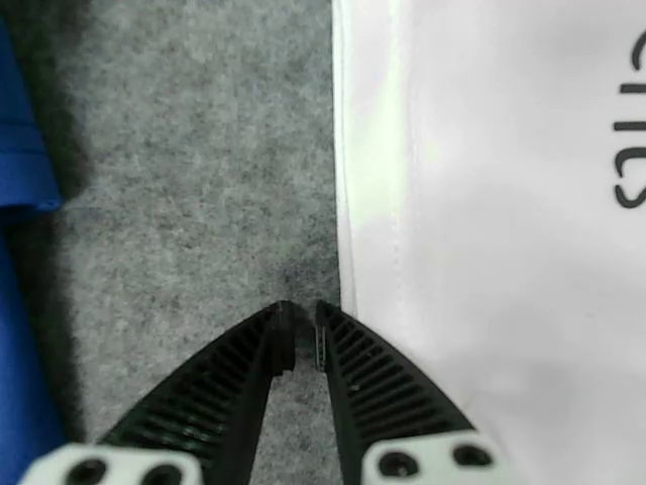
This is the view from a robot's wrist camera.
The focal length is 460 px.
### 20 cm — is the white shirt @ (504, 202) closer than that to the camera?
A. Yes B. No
A

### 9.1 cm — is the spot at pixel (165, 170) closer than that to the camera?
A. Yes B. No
B

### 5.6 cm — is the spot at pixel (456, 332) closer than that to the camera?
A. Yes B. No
B

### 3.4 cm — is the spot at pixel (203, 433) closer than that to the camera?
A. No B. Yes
A

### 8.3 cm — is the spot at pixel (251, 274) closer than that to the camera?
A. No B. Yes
A

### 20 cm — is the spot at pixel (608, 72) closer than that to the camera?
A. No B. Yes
B

